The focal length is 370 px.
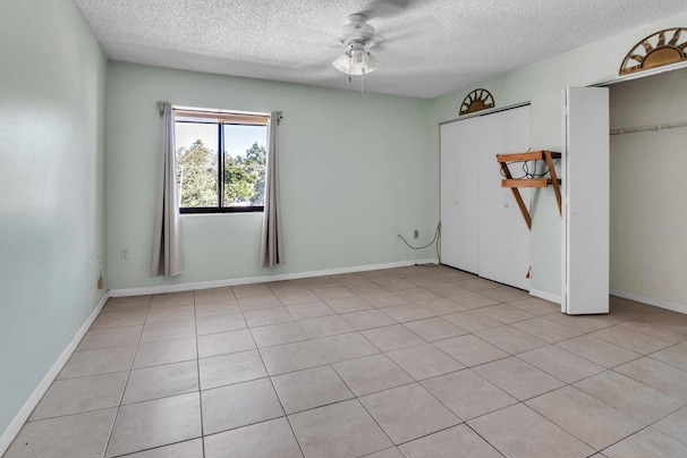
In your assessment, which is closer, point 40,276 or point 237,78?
point 40,276

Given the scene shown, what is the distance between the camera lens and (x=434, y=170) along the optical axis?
5452 millimetres

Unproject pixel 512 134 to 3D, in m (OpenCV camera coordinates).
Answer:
(1.92, -1.07, 4.16)

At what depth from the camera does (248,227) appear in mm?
4434

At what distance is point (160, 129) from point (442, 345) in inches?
140

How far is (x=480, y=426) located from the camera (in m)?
1.72

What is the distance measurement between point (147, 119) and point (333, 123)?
2171 mm

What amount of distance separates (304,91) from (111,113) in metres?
2.15

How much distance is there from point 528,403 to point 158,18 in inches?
142

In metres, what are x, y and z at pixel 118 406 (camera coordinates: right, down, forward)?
(-1.17, 0.92, 1.89)

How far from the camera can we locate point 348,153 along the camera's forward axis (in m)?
4.93

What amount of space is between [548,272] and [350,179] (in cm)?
259

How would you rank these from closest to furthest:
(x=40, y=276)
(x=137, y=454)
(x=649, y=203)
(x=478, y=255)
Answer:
(x=137, y=454)
(x=40, y=276)
(x=649, y=203)
(x=478, y=255)

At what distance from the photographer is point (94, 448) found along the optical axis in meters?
1.58

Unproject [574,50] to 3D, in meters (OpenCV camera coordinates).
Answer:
(2.17, -1.68, 3.47)

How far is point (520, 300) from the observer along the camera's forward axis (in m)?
3.71

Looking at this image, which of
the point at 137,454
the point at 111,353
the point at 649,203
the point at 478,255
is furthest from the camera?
the point at 478,255

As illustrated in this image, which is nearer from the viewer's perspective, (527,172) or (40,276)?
(40,276)

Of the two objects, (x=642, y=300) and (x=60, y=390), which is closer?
(x=60, y=390)

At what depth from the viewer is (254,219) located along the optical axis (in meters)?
4.45

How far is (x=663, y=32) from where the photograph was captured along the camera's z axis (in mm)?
2860

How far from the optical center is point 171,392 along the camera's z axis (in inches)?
80.0

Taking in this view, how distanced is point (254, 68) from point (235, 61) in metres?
0.26
